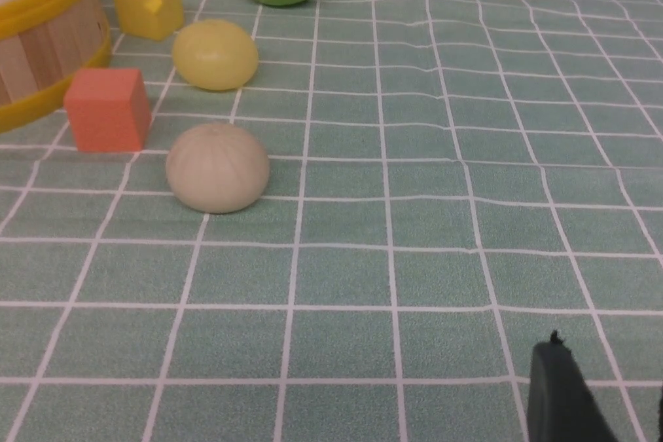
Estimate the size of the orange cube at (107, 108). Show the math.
Real span ≈ 4.8 cm
Opposite edges: (107, 68), (107, 152)
Span in the image = 152 − 68 = 84 px
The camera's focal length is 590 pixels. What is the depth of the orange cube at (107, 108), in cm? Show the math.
Depth = focal length × real span ÷ span in the image = 590 × 4.8 ÷ 84 = 33.7 cm
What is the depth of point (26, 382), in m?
0.237
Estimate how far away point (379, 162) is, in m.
0.361
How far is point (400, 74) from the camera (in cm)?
44.5
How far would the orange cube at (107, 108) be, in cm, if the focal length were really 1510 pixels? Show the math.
Depth = focal length × real span ÷ span in the image = 1510 × 4.8 ÷ 84 = 86.3 cm
